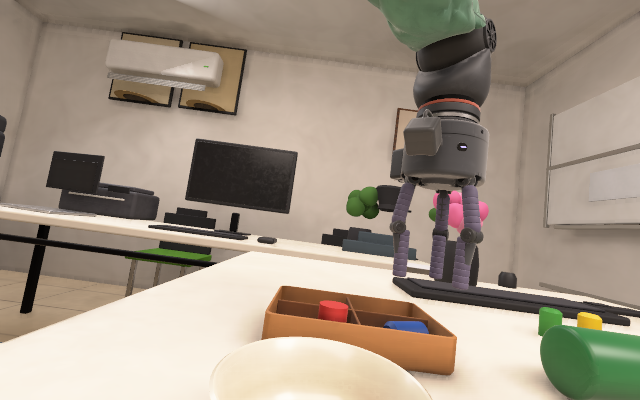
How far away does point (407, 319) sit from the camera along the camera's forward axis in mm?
328

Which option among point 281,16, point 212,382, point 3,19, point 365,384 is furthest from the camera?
point 3,19

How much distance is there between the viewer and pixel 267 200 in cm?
199.7

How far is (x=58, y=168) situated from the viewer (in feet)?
6.13

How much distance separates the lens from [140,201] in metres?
2.06

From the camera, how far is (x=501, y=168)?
10.398ft

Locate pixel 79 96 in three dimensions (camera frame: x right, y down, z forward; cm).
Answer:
(-260.7, -112.2, 318.4)

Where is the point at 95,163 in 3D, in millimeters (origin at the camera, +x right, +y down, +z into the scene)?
(-1389, -226, 1818)

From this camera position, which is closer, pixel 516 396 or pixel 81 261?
pixel 516 396

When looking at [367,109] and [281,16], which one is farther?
[367,109]

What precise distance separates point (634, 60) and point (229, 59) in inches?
135.72

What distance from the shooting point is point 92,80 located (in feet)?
10.51

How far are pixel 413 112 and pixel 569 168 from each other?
4.768 feet

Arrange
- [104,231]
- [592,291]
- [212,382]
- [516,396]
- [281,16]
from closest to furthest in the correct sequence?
[212,382] → [516,396] → [104,231] → [592,291] → [281,16]

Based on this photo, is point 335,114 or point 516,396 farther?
point 335,114

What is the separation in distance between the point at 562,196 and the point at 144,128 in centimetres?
404.9

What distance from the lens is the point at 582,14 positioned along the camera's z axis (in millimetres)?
2205

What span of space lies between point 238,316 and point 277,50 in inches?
132.71

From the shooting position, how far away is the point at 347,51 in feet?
10.00

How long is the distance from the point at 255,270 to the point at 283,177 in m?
1.38

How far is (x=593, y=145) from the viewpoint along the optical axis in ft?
7.34

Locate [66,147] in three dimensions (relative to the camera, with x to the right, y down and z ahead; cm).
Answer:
(-270.2, -56.0, 313.1)

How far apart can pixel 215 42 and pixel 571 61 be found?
349.5 cm
